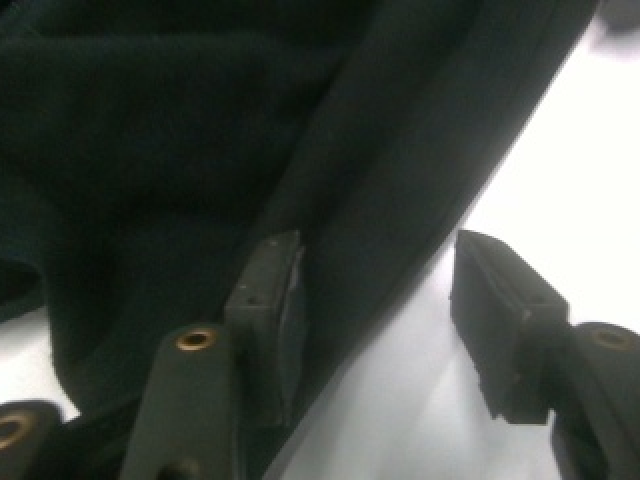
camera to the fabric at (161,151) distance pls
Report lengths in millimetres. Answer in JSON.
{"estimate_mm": 109}
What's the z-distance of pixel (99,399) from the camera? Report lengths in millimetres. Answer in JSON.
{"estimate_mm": 97}
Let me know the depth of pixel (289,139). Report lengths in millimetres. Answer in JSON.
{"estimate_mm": 123}
